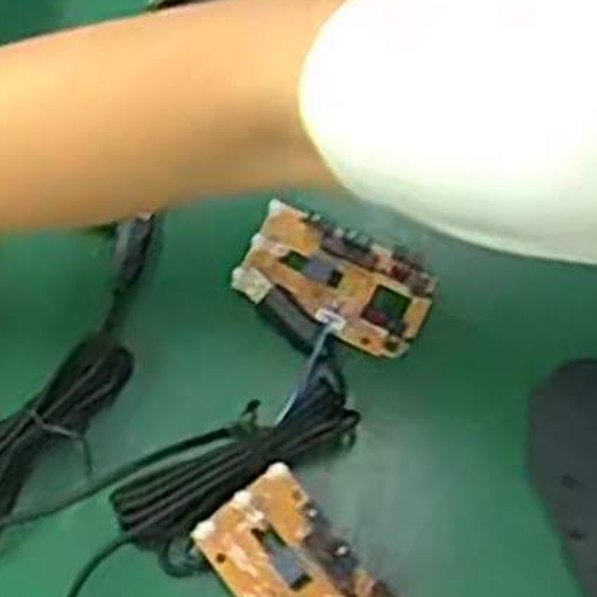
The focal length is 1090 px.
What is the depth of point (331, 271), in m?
0.45
